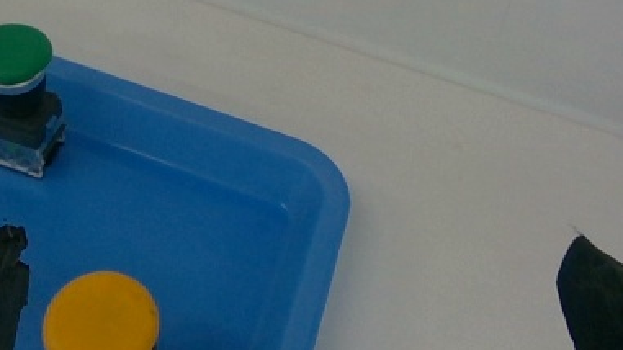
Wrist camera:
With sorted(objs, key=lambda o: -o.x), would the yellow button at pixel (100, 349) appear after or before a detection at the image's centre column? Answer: after
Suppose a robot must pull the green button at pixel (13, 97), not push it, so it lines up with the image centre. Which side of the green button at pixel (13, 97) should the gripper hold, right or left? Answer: right
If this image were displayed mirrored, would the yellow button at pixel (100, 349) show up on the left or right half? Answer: right
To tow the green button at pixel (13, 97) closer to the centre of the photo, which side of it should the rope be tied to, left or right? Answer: right
